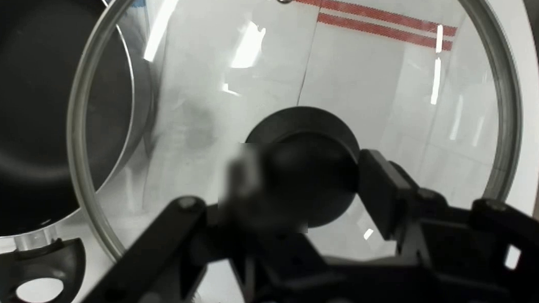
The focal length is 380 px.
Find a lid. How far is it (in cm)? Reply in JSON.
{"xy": [350, 31], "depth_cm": 37.7}
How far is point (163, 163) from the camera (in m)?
0.399
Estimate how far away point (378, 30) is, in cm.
37.7
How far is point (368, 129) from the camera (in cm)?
39.5
